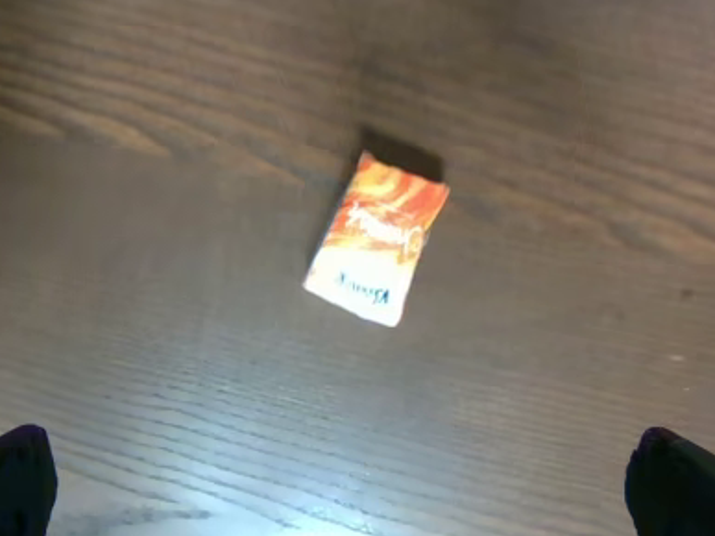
Seen from the camera, the surface at (671,499) lies at a depth of 3 inches.
The range from the camera to the surface at (383,130) is 13 inches.
The surface at (174,492) lies at roughly 13 inches from the camera.
The distance from the surface at (671,499) to the surface at (383,130) is 10 inches.
The camera is separated from the surface at (618,470) by 13 inches.
